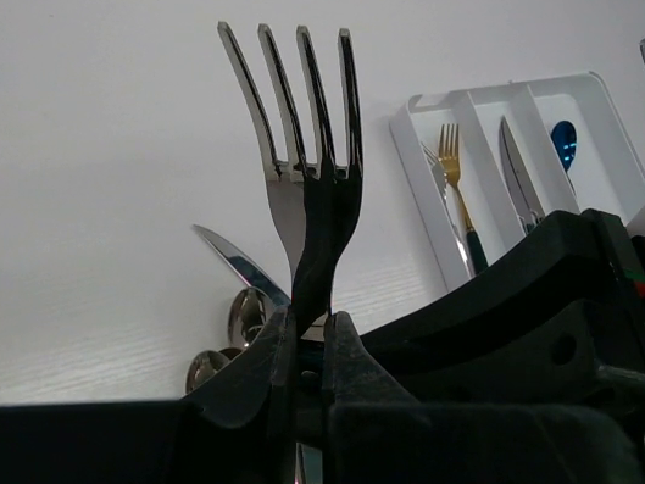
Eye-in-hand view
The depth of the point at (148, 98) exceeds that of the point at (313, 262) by 27.3 centimeters.
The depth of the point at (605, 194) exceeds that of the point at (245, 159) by 11.9 centimeters.
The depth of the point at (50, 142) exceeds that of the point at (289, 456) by 27.9 centimeters.
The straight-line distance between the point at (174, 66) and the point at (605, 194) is 47.4 centimeters.
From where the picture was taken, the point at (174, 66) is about 42.1 centimeters away.
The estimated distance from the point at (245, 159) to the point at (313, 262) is 30.2 centimeters.
